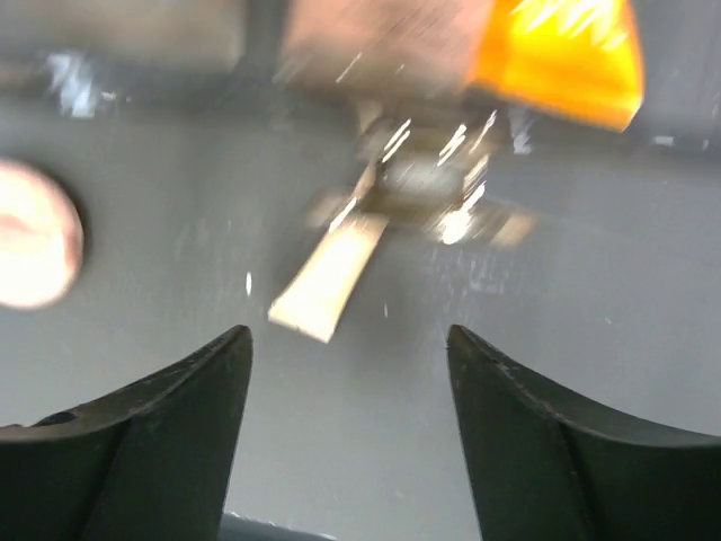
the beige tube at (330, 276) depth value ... 193 mm
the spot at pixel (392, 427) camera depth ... 211 mm
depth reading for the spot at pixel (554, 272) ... 195 mm
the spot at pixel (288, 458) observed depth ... 214 mm
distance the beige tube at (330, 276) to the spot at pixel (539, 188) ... 97 mm
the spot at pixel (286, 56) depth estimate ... 177 mm
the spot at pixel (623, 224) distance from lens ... 191 mm
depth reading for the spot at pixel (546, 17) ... 91 mm
